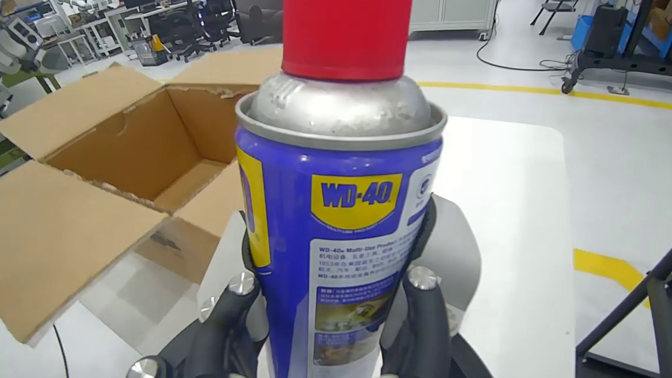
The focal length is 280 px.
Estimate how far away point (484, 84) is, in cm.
203.6
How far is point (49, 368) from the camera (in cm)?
103.8
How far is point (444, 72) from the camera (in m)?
2.327
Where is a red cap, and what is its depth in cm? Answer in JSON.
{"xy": [348, 10], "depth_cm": 6.0}
